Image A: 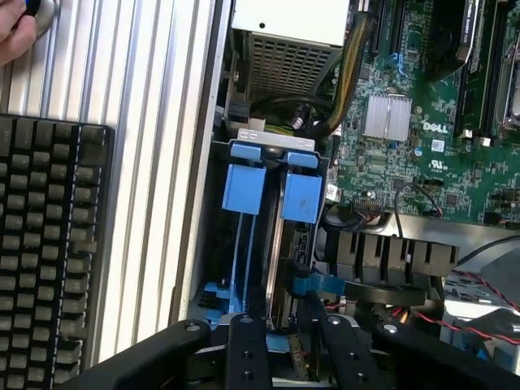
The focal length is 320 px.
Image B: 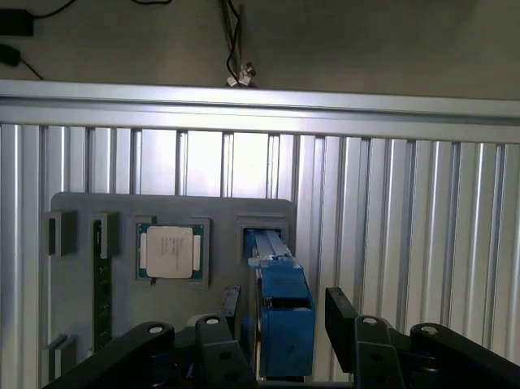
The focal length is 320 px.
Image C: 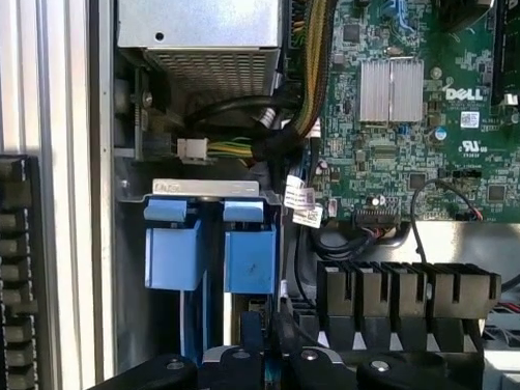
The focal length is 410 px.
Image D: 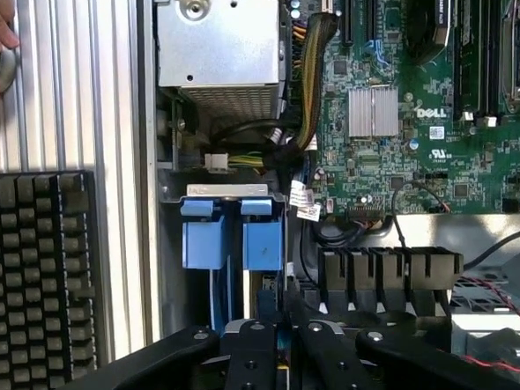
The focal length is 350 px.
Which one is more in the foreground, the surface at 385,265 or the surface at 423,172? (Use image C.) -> The surface at 385,265
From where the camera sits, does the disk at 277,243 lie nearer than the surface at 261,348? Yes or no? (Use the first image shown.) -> No
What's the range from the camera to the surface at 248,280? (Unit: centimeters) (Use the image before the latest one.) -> 17.2 centimetres
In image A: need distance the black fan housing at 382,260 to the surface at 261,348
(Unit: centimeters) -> 19.1 centimetres
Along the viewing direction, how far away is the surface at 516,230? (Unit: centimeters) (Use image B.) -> 28.4 centimetres
